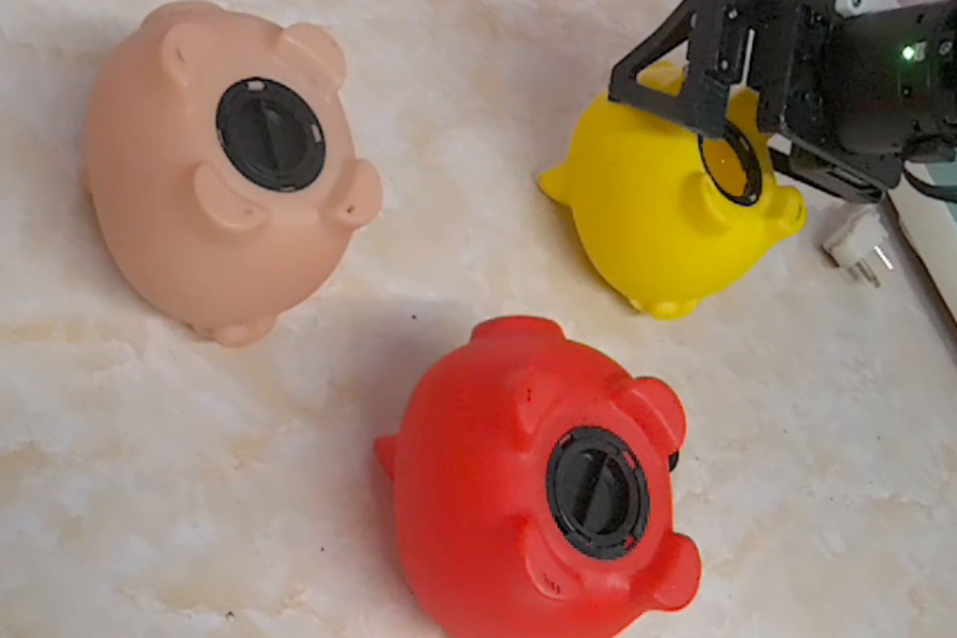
Prompt: If you had to point to where the peach-pink piggy bank at 235,188 is, would you point left or right of centre? Return JSON.
Response: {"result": "left"}

Prompt: Were the red piggy bank at 526,461 swapped with the peach-pink piggy bank at 235,188, would the red piggy bank at 526,461 move toward the left side of the frame? Return JSON.
Response: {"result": "yes"}

Prompt: Within the frame, could more equal-width items be lined up side by side to the left of the yellow piggy bank at 651,188 than to its right? Return JSON.
Response: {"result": "yes"}

